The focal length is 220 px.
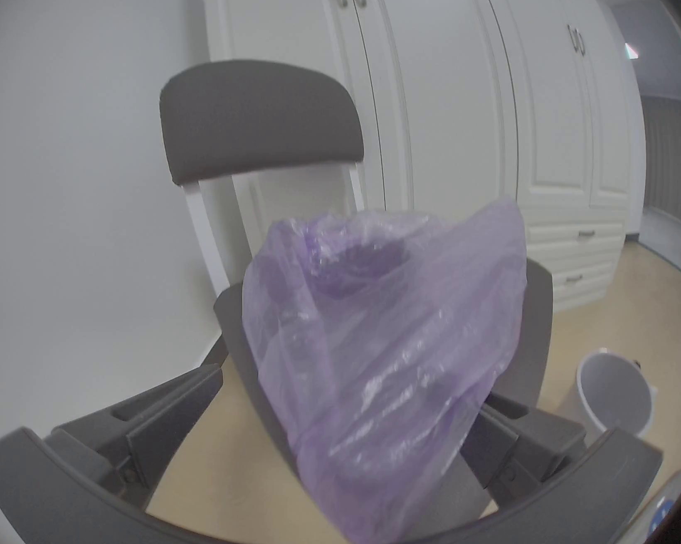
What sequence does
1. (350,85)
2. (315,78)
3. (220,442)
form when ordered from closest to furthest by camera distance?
(315,78) → (350,85) → (220,442)

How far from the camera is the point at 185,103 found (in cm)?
20.0

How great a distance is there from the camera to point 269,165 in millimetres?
317

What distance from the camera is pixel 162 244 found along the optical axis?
478mm

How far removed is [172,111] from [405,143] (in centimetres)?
48.4

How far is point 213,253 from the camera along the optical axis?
29.8 cm

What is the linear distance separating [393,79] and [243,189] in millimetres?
473

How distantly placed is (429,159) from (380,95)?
0.197 meters

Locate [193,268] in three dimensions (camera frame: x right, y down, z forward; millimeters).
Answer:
(-477, -10, 605)

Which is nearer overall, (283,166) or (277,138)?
(277,138)

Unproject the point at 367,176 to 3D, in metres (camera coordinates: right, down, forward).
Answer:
(0.070, -0.237, 0.509)

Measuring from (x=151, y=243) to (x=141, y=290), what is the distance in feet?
0.427

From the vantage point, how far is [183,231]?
1.848 ft

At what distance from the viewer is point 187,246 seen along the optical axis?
0.580 metres

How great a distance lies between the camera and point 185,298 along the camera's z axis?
1.827 ft

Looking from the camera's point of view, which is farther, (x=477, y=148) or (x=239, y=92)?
(x=477, y=148)

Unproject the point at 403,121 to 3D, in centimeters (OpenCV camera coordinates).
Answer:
(15.9, -35.9, 44.2)

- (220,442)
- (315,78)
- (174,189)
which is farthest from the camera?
(174,189)

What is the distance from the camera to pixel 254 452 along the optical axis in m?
0.425

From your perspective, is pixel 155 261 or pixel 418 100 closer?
pixel 418 100

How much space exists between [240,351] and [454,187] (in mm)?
592

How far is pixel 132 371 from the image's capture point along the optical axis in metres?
0.337

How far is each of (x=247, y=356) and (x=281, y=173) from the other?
470 millimetres
